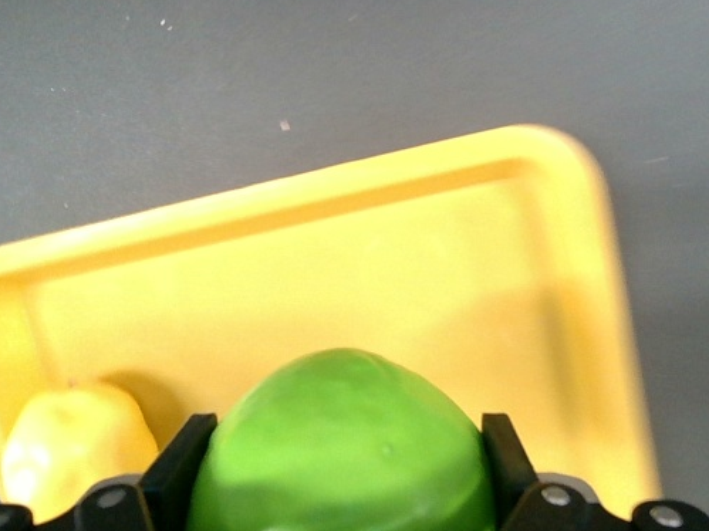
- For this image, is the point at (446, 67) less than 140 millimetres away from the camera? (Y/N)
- N
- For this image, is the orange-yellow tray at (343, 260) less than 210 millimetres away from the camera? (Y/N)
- N
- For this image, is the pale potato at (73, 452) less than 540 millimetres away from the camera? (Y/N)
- Y
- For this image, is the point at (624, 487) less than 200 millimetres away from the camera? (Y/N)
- N
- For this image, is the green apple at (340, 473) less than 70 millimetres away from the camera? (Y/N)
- N
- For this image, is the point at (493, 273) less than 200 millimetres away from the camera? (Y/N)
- N
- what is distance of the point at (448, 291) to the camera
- Close to 276 millimetres.
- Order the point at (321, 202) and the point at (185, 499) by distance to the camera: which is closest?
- That would be the point at (185, 499).
